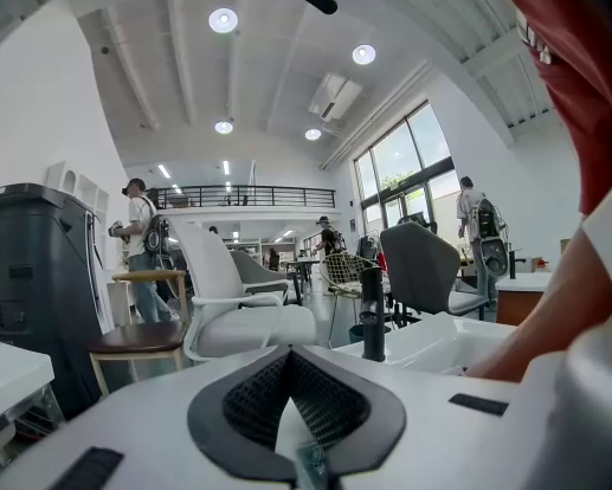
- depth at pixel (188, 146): 4.64 metres
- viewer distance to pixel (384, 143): 5.03 metres
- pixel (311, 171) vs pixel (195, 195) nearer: pixel (195, 195)
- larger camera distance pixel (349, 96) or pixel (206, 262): pixel (349, 96)
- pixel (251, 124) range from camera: 5.25 metres
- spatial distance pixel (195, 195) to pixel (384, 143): 5.98 metres
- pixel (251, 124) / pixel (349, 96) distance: 3.17 metres
